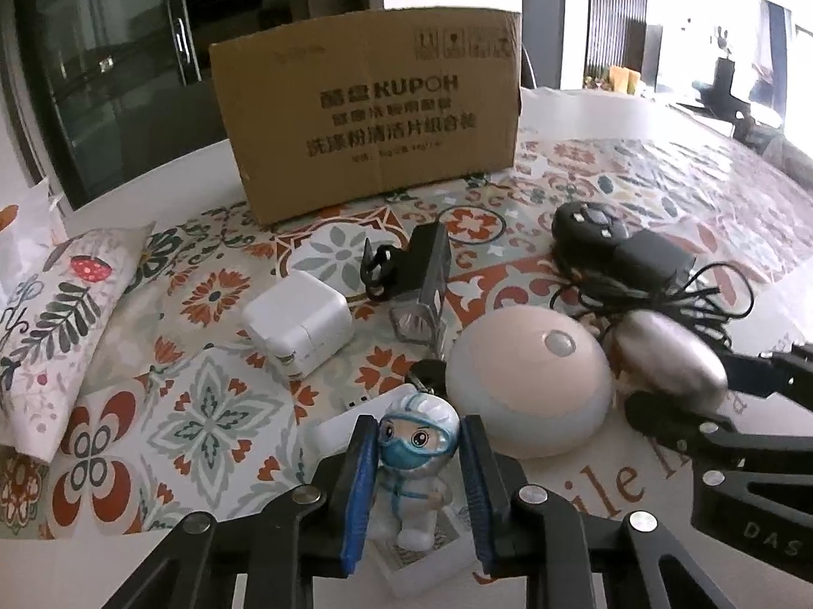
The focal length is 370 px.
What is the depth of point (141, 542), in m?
0.116
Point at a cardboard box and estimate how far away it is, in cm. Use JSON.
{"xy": [337, 108], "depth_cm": 21.6}
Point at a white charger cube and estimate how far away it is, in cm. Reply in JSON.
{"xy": [300, 319], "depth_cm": 16.3}
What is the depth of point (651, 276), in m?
0.177
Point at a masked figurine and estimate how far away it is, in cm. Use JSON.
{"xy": [420, 425], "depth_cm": 10.7}
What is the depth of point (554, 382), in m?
0.130
